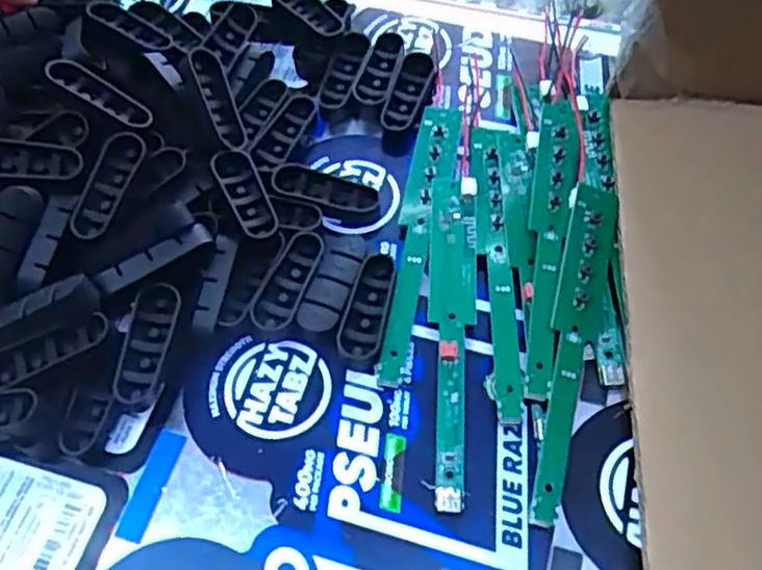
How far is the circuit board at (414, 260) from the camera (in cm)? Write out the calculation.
Edges: (446, 108), (381, 385)
Actual size ~ 12.0 cm
Size in pixels = sqrt((446 - 381)**2 + (385 - 108)**2) = 285 px
Focal length ~ 750 px
Depth = focal length * actual size / size in pixels = 750 * 12.0 / 285 = 31.6 cm
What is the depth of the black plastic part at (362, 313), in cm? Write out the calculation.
Edges: (380, 253), (354, 360)
Actual size ~ 4.4 cm
Size in pixels = sqrt((380 - 354)**2 + (360 - 253)**2) = 110 px
Depth = focal length * actual size / size in pixels = 750 * 4.4 / 110 = 30.0 cm
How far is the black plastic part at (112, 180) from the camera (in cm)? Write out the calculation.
Edges: (133, 132), (80, 239)
Actual size ~ 4.7 cm
Size in pixels = sqrt((133 - 80)**2 + (239 - 132)**2) = 119 px
Depth = focal length * actual size / size in pixels = 750 * 4.7 / 119 = 29.6 cm
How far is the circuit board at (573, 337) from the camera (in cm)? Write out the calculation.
Edges: (599, 189), (541, 527)
Actual size ~ 13.1 cm
Size in pixels = sqrt((599 - 541)**2 + (527 - 189)**2) = 343 px
Depth = focal length * actual size / size in pixels = 750 * 13.1 / 343 = 28.6 cm
